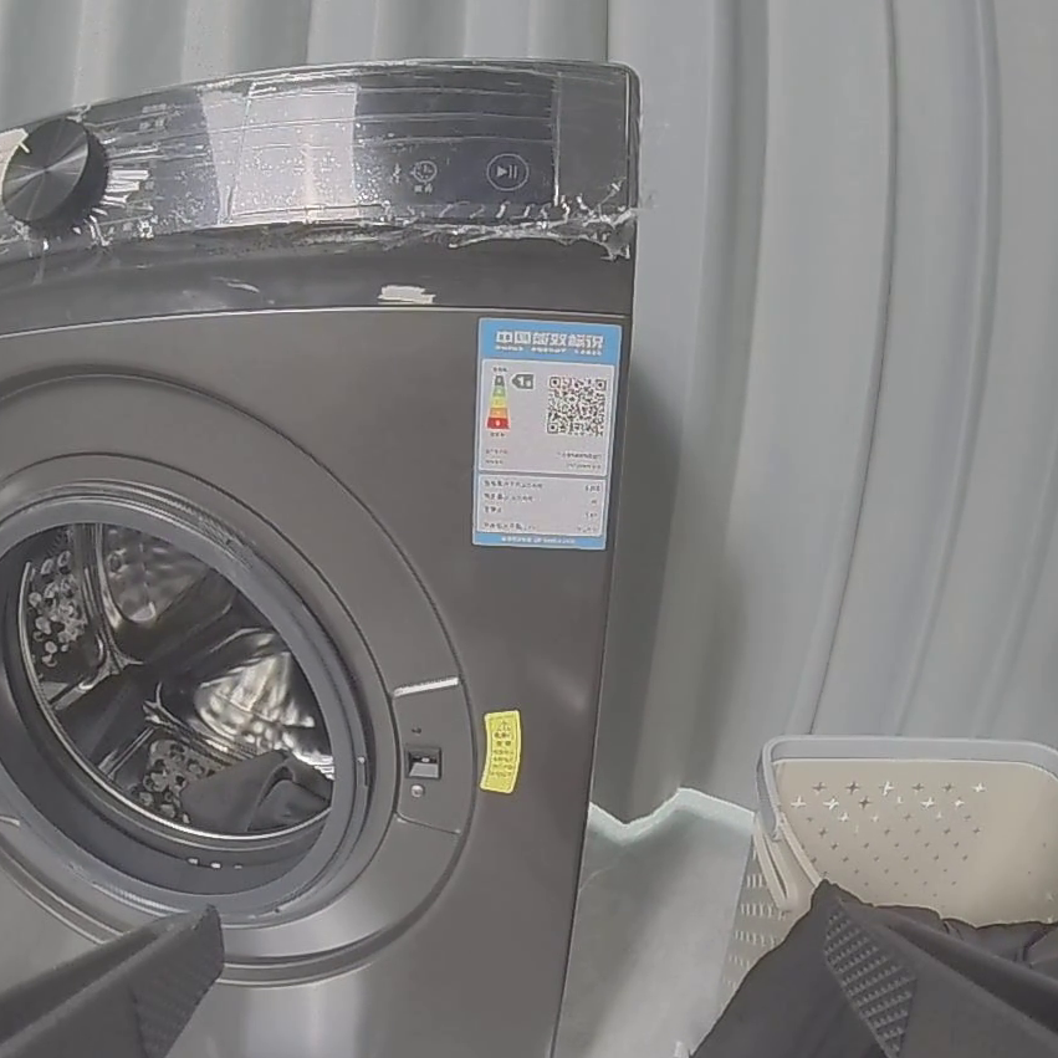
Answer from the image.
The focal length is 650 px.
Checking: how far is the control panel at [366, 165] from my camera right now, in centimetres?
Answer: about 25.9 centimetres
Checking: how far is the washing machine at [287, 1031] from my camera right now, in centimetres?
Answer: about 46.5 centimetres
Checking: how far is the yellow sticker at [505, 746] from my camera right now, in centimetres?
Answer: about 36.1 centimetres
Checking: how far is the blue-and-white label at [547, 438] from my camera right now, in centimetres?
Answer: about 30.3 centimetres
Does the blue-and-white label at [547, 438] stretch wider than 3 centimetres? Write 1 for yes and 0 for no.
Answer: 1
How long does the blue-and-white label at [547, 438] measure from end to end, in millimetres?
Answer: about 109 millimetres
